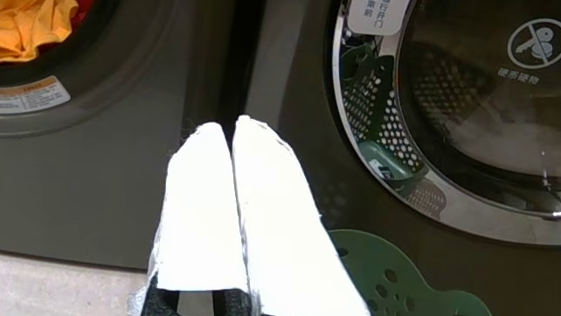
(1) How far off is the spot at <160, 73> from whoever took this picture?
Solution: 26.4 inches.
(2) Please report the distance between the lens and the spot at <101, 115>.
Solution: 27.9 inches.
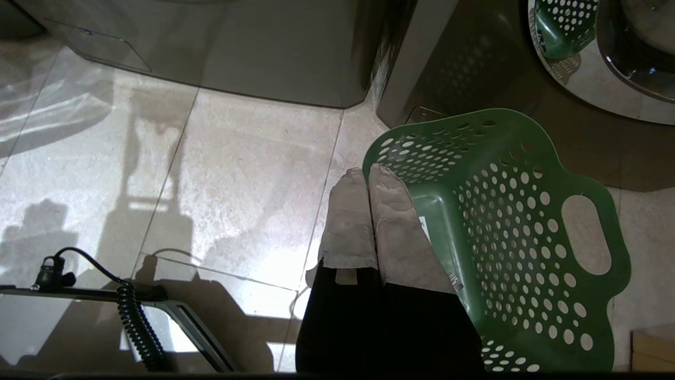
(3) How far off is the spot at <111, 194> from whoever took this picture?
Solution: 28.3 inches.
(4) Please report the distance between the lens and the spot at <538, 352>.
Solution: 20.5 inches.
